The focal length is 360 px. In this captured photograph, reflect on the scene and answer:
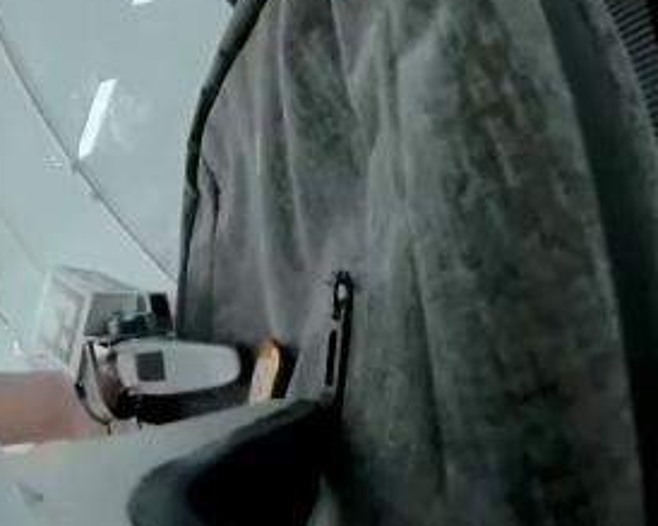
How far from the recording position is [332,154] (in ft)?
0.47

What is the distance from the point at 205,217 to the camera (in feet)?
0.93

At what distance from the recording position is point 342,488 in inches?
4.50

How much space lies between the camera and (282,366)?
0.603 ft

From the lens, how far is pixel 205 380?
9.66 inches

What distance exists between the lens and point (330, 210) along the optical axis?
14.7 cm

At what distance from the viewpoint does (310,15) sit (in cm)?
14.4

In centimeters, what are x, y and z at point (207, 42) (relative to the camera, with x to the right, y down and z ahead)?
(-23.3, -36.5, 60.1)

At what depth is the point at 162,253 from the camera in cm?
104.0

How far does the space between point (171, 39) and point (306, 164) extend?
67.0 centimetres

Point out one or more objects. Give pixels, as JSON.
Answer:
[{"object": "bag", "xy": [462, 219]}]

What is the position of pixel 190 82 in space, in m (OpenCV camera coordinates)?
(-0.273, -0.318, 0.667)
